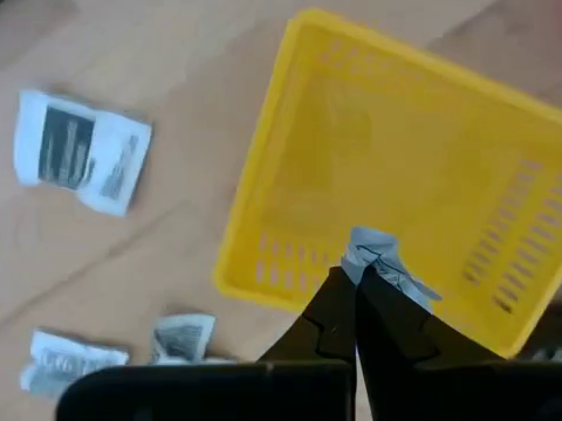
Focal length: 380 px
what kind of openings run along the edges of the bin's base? rows of narrow slots
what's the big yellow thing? a plastic basket or tray
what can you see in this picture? a yellow plastic basket, some small white packets with dark printing, and a black gripper, over a brownish surface.
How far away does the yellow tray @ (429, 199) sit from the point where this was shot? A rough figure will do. 20 cm.
